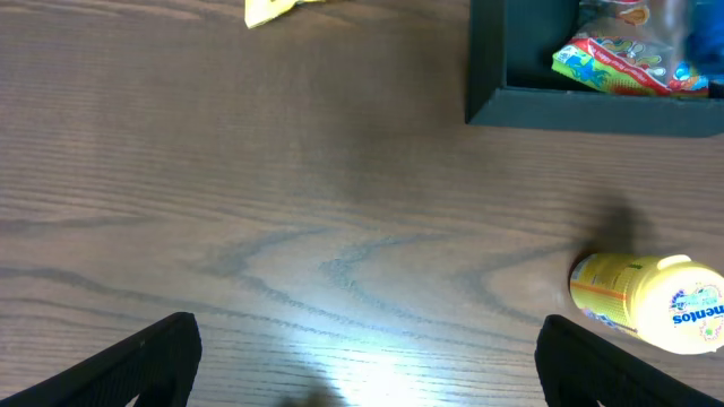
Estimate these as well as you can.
> Suppose another picture is butted against this photo's left edge. Is the container at pixel (652, 295) nearer that shared border than the opposite edge? Return JSON.
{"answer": "no"}
> After spinning the image a half circle, would the container at pixel (652, 295) lie left or right of centre? Return JSON.
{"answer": "left"}
> Would cropping away the left half of this picture keep the gummy packet at pixel (622, 57) in view? Return JSON.
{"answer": "yes"}
